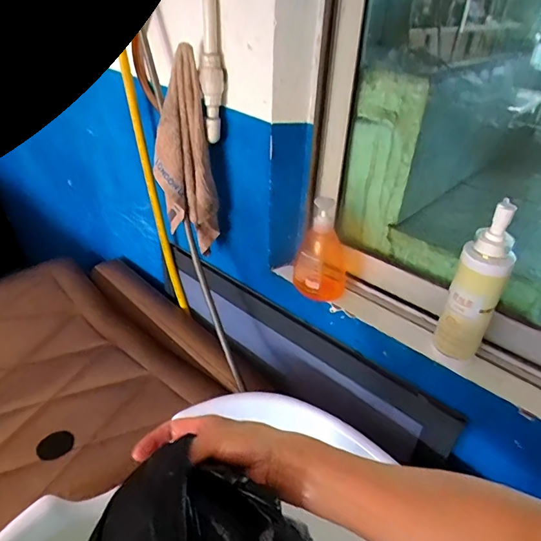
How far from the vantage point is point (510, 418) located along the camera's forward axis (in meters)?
0.583

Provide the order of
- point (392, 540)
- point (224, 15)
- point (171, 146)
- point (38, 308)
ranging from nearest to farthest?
point (392, 540) < point (224, 15) < point (171, 146) < point (38, 308)

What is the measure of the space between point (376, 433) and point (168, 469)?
516 mm

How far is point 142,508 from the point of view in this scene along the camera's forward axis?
1.000ft

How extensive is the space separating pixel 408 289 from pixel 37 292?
97.0 cm

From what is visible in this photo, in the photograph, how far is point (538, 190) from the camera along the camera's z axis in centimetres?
82.0

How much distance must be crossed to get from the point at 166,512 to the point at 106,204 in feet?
3.505

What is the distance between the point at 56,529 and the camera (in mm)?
556

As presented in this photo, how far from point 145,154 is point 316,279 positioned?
1.471 ft

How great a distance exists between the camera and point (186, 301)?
104.7 centimetres

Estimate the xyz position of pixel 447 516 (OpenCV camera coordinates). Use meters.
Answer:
(0.131, 0.182, 0.318)

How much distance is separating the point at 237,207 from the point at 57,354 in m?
0.572

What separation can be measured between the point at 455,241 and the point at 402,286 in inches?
7.28

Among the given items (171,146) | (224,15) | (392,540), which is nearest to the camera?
(392,540)

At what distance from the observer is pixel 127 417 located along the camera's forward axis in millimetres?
817

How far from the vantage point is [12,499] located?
68.6 cm

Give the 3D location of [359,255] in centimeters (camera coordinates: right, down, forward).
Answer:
(16.0, -2.7, 76.8)

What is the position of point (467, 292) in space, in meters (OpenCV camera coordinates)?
(0.257, 0.028, 0.562)

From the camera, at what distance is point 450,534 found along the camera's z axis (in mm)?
314

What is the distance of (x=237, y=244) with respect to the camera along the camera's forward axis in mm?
872

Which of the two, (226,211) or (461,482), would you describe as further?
(226,211)

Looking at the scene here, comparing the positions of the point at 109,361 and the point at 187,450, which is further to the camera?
the point at 109,361

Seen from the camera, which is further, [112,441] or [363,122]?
[112,441]
